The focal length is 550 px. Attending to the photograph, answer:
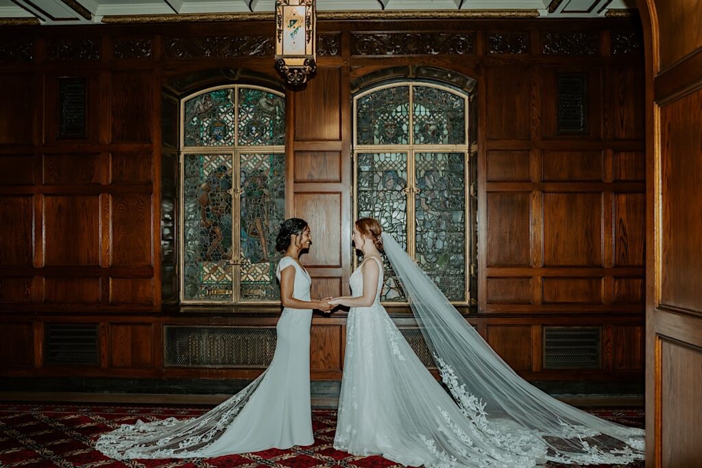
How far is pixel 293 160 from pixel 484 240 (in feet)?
7.11

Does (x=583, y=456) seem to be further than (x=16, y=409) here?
No

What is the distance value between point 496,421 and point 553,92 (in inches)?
137

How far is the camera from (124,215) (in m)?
5.84

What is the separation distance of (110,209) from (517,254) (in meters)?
4.33

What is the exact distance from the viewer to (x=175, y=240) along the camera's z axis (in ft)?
20.1

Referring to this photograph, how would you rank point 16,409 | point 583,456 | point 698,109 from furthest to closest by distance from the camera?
point 16,409 → point 583,456 → point 698,109

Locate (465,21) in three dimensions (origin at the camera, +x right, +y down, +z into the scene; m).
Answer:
(1.19, -2.22, 5.72)

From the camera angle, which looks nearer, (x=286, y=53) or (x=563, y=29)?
(x=286, y=53)

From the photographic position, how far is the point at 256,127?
620 centimetres

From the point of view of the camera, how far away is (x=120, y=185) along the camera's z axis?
584 cm

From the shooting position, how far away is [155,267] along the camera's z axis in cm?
581

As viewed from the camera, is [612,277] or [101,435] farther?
[612,277]

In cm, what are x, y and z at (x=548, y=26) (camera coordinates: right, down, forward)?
(206, -216, 570)

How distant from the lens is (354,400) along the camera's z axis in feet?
13.1

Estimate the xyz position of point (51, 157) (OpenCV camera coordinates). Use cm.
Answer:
(-323, -83, 590)

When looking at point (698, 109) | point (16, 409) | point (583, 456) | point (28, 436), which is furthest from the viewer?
point (16, 409)

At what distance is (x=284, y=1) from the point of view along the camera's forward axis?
3811 millimetres

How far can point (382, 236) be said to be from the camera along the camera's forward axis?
4.25 m

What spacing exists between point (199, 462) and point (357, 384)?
1.20m

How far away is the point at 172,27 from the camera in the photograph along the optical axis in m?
5.82

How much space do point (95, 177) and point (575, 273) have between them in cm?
516

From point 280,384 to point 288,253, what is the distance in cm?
99
